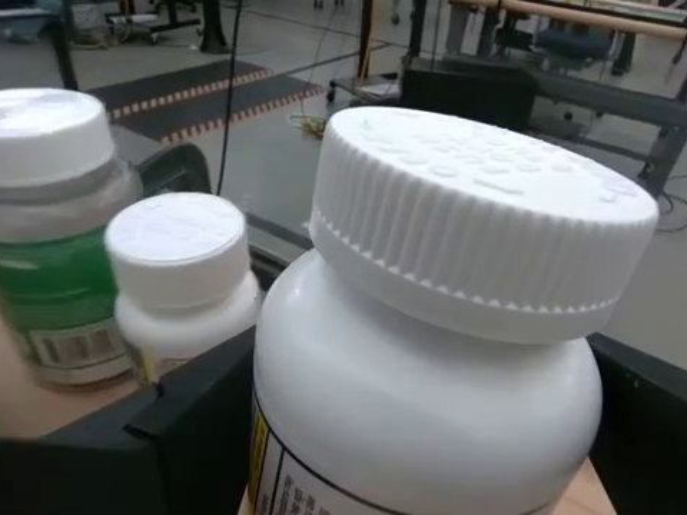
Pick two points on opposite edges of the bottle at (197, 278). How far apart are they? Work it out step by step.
True size ≈ 4.3 cm
Endpoints: (118, 295), (249, 268)
Size in the image = √((249 − 118)² + (295 − 268)²) = 134 px
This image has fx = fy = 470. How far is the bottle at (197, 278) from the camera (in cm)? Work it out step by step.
Distance from the camera = focal length × true size ÷ size in the image = 470 × 4.3 ÷ 134 = 15.1 cm
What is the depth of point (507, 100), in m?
2.090
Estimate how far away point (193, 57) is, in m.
3.589
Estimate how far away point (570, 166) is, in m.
0.078
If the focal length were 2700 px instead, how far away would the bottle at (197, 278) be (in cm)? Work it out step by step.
Distance from the camera = focal length × true size ÷ size in the image = 2700 × 4.3 ÷ 134 = 86.6 cm
